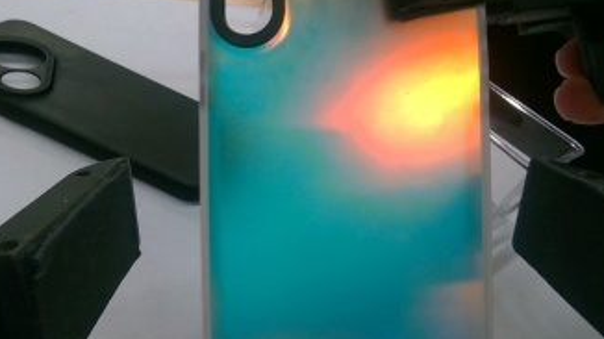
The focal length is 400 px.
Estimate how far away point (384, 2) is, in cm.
9.7
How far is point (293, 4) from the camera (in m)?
0.098
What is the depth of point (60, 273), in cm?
6.5
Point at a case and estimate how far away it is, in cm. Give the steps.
Location: (343, 204)
Endpoints: (201, 168), (488, 168)
Apparent span = 488 - 201 = 287 px
Real span: about 7.1 cm
Distance = focal length * real span / apparent span = 400 * 7.1 / 287 = 9.9 cm
